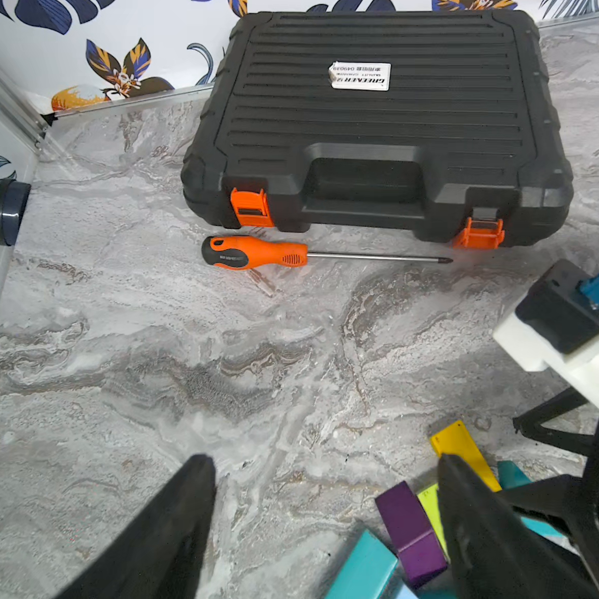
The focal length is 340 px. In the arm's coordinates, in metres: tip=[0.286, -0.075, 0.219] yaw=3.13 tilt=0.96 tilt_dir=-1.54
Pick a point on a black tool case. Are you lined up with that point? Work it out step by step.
Black tool case: at (426, 154)
Spot straight below the gripper: (341, 476)
Error right in the image ≈ 0.086 m
Error up in the image ≈ 0.248 m
Image right, in the arm's axes = (cos(yaw), sin(yaw)) = (cos(3.13), sin(3.13)) = (-1.000, 0.012)
Image up, in the arm's axes = (-sin(yaw), cos(yaw)) = (-0.012, -1.000)
Move = error right × image right + error up × image up = 0.086 × (-1.000, 0.012) + 0.248 × (-0.012, -1.000) = (-0.089, -0.247) m
New position = tip + move = (0.286, -0.075) + (-0.089, -0.247) = (0.197, -0.322) m
Distance to move = √((-0.089)² + (-0.247)²) = 0.263 m
Lined up (within 0.02 m)? 0.263 ≥ 0.02, so no
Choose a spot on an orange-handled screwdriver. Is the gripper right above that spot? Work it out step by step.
Orange-handled screwdriver: at (229, 252)
Spot straight below the gripper: (341, 476)
Error right in the image ≈ -0.109 m
Error up in the image ≈ 0.188 m
Image right, in the arm's axes = (cos(yaw), sin(yaw)) = (cos(3.13), sin(3.13)) = (-1.000, 0.012)
Image up, in the arm's axes = (-sin(yaw), cos(yaw)) = (-0.012, -1.000)
Move = error right × image right + error up × image up = -0.109 × (-1.000, 0.012) + 0.188 × (-0.012, -1.000) = (0.107, -0.189) m
New position = tip + move = (0.286, -0.075) + (0.107, -0.189) = (0.393, -0.264) m
Distance to move = √(0.107² + (-0.189)²) = 0.217 m
Lined up (within 0.02 m)? 0.217 ≥ 0.02, so no
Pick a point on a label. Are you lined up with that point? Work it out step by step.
Label: at (352, 76)
Spot straight below the gripper: (341, 476)
Error right in the image ≈ 0.020 m
Error up in the image ≈ 0.360 m
Image right, in the arm's axes = (cos(yaw), sin(yaw)) = (cos(3.13), sin(3.13)) = (-1.000, 0.012)
Image up, in the arm's axes = (-sin(yaw), cos(yaw)) = (-0.012, -1.000)
Move = error right × image right + error up × image up = 0.020 × (-1.000, 0.012) + 0.360 × (-0.012, -1.000) = (-0.024, -0.360) m
New position = tip + move = (0.286, -0.075) + (-0.024, -0.360) = (0.262, -0.435) m
Distance to move = √((-0.024)² + (-0.360)²) = 0.361 m
Lined up (within 0.02 m)? 0.361 ≥ 0.02, so no
